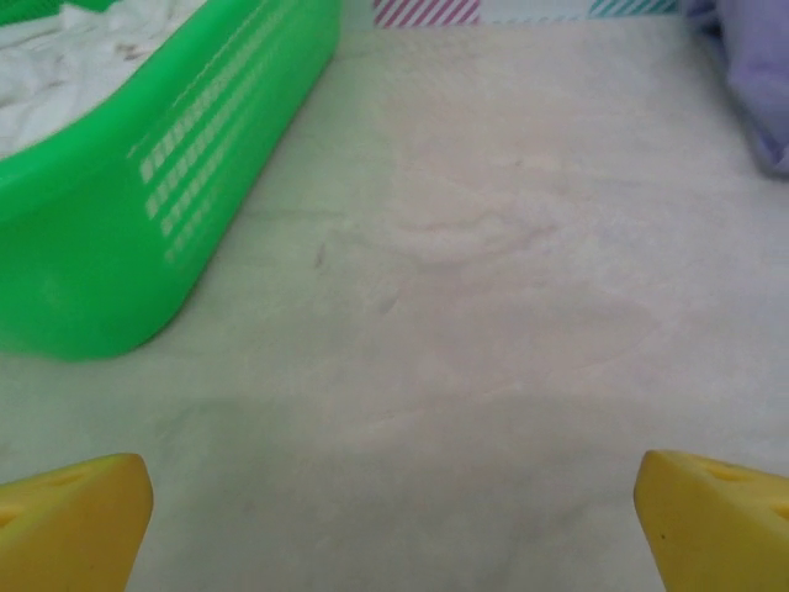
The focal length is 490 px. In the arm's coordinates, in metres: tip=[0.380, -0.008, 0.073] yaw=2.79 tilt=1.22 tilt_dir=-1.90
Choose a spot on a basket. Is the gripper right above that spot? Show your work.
Basket: at (118, 206)
Where the gripper would land: (404, 563)
Error right in the image ≈ -0.078 m
Error up in the image ≈ 0.077 m
Image right, in the arm's axes = (cos(yaw), sin(yaw)) = (cos(2.79), sin(2.79)) = (-0.939, 0.344)
Image up, in the arm's axes = (-sin(yaw), cos(yaw)) = (-0.344, -0.939)
Move = error right × image right + error up × image up = -0.078 × (-0.939, 0.344) + 0.077 × (-0.344, -0.939) = (0.047, -0.099) m
New position = tip + move = (0.380, -0.008) + (0.047, -0.099) = (0.427, -0.107) m
Length of the move = √(0.047² + (-0.099)²) = 0.110 m
Lined up (within 0.02 m)? 0.110 ≥ 0.02, so no
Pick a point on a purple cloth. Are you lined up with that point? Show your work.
Purple cloth: at (746, 31)
Where the gripper would land: (404, 563)
Error right in the image ≈ 0.192 m
Error up in the image ≈ 0.243 m
Image right, in the arm's axes = (cos(yaw), sin(yaw)) = (cos(2.79), sin(2.79)) = (-0.939, 0.344)
Image up, in the arm's axes = (-sin(yaw), cos(yaw)) = (-0.344, -0.939)
Move = error right × image right + error up × image up = 0.192 × (-0.939, 0.344) + 0.243 × (-0.344, -0.939) = (-0.264, -0.162) m
New position = tip + move = (0.380, -0.008) + (-0.264, -0.162) = (0.116, -0.170) m
Length of the move = √((-0.264)² + (-0.162)²) = 0.310 m
Lined up (within 0.02 m)? 0.310 ≥ 0.02, so no
